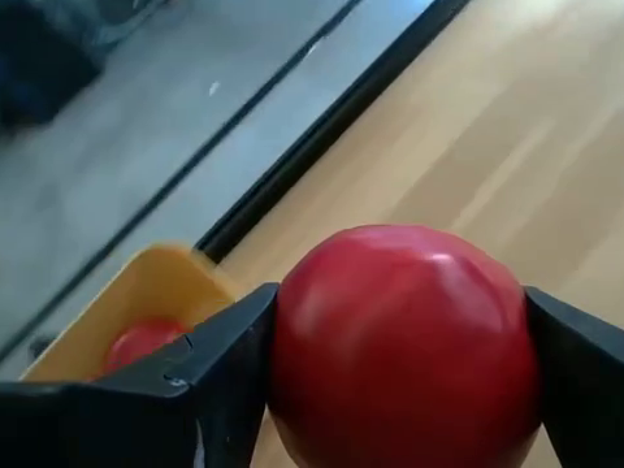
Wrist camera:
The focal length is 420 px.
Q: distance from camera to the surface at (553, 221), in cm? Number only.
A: 29.6
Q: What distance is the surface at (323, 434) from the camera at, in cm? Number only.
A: 7.9
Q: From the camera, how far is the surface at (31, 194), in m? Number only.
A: 2.224
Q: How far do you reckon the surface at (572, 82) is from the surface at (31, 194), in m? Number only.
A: 2.477
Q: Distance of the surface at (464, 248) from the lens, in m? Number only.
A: 0.090
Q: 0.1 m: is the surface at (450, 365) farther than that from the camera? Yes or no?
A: No
